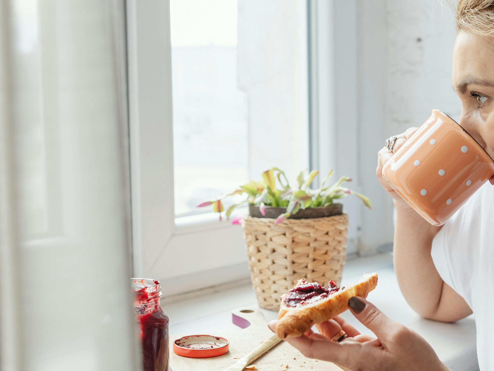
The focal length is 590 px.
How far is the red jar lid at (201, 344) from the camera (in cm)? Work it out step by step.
Edge pixels: (173, 346), (228, 346)
Real size ~ 8.8 cm
Apparent size = 228 - 173 = 55 px
Depth = focal length * real size / apparent size = 590 * 8.8 / 55 = 94.4 cm
